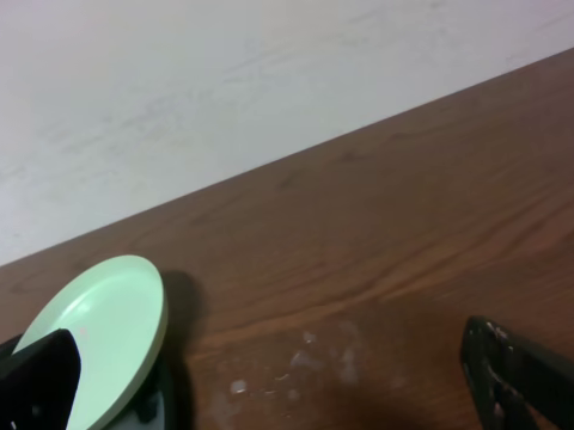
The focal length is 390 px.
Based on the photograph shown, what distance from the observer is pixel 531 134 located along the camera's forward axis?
0.449 m

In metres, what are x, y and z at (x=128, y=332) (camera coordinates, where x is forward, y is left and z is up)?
(0.348, 0.147, -0.109)

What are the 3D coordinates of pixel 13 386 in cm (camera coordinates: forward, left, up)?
(6.9, 5.1, -3.2)

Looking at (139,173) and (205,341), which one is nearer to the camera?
(205,341)

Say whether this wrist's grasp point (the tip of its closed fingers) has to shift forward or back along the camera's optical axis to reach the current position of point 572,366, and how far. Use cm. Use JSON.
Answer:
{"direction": "back", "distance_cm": 2.3}

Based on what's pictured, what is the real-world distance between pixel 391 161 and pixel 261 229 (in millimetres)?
187

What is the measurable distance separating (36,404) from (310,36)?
0.555 m

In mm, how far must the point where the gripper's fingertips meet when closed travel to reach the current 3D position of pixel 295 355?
220

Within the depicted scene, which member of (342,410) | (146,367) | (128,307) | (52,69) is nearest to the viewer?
(342,410)

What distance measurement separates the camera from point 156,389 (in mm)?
303

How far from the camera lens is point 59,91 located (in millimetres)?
531

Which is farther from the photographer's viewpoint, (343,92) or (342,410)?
(343,92)

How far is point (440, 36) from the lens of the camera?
1.859 ft

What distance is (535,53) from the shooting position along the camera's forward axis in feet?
1.957

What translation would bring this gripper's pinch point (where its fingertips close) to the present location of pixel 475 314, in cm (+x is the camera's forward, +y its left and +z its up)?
(18.7, -13.9, -3.6)

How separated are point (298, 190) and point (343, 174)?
62 millimetres

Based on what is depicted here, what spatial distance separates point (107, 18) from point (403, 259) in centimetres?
47.9

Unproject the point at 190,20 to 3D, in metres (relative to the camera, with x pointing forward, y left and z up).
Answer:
(0.513, 0.130, 0.263)

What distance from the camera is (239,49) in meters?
0.538

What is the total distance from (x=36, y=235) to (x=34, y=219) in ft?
0.111

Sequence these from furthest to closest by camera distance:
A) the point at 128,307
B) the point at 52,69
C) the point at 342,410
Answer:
1. the point at 52,69
2. the point at 128,307
3. the point at 342,410

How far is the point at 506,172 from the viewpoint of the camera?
40.6cm

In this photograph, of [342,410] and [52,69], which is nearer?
[342,410]

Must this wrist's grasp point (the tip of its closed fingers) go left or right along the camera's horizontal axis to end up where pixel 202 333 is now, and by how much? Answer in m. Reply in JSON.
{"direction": "left", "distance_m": 0.071}

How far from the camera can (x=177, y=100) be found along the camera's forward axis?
1.836ft

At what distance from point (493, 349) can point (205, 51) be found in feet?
1.773

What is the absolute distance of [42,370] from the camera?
0.078 meters
